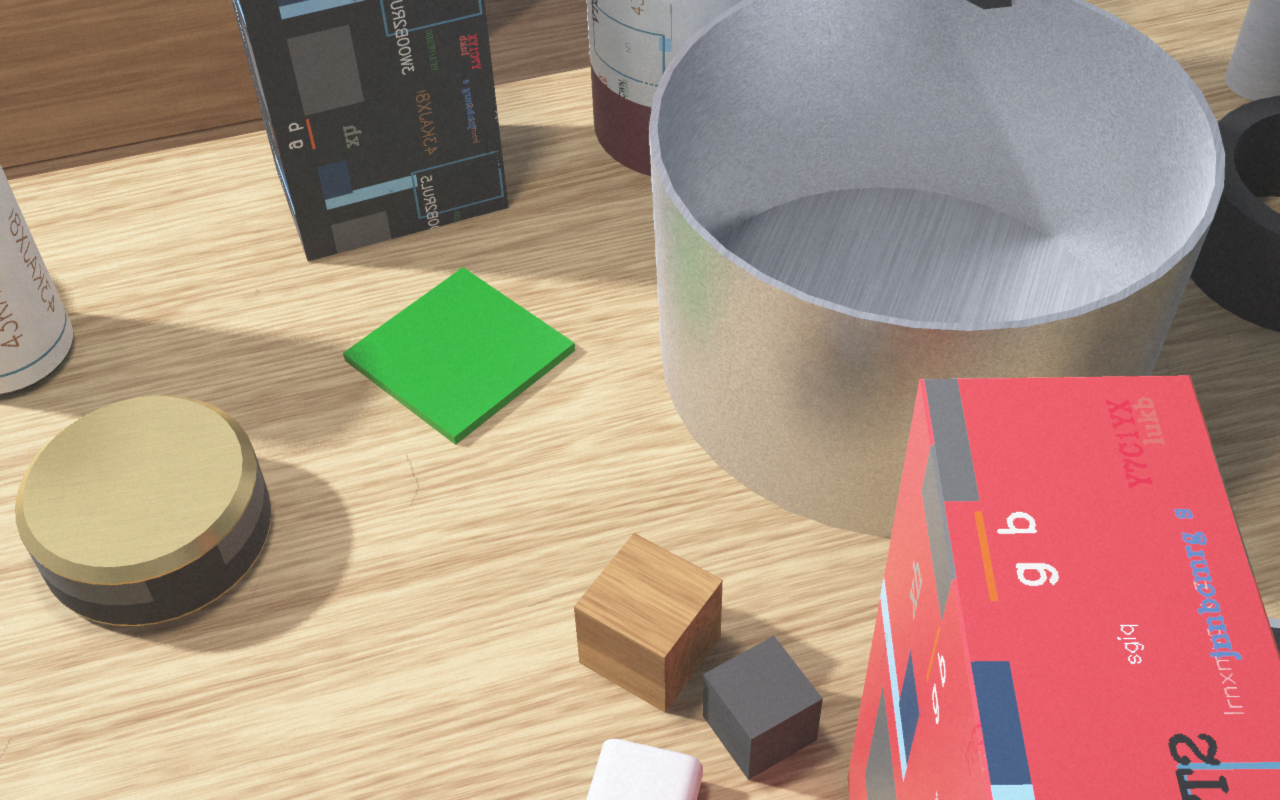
Which sits closer to the camera, the block located at [761, 707] or the tile located at [459, 354], in this frame?
block

How far is the cube located at [649, 621] from where the picture was taken? (Unit: inches) Round it. Digits only.
19

How far back from the pot located at [910, 221] is the spot at [246, 123] along the optical axis? (Unit: inches) Round it. Digits only.
53

What's the depth to the spot at [589, 5]? (Unit: inches) Round it. Digits only.
26

I want to know how far the spot at [938, 458] is from the camera. (Unit: inches) Round it. Digits only.
13

The spot at [195, 711] — depth? (Unit: inches) Round it. Digits only.
20

The spot at [659, 214] is how far from the camera? (Unit: inches) Round it. Digits only.
21

need distance the block located at [761, 707] to the tile located at [459, 354]
(Unit: inches) Round it. Digits only.
8

